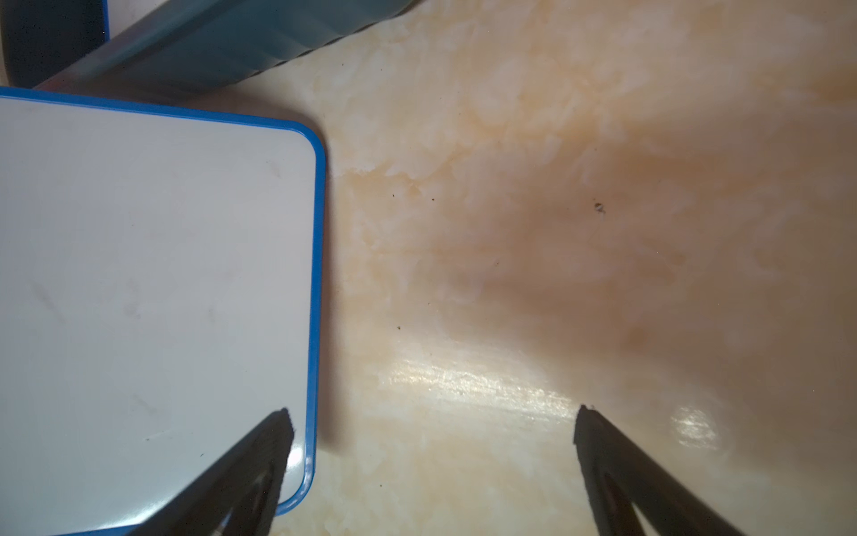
Input: Where does the whiteboard at 162,209 lie vertically with respect to the gripper's line of approach, according to the wrist camera in m? Leave out the unit. Use signs: + is up.
Output: 0.039
Input: does the gripper need to shift left to line up with the whiteboard at 162,209
Return a boolean.
Output: true
Input: In the direction the fingers point, how far is the whiteboard at 162,209 ahead of the jaws in m? Leave out the unit.
Output: 0.097
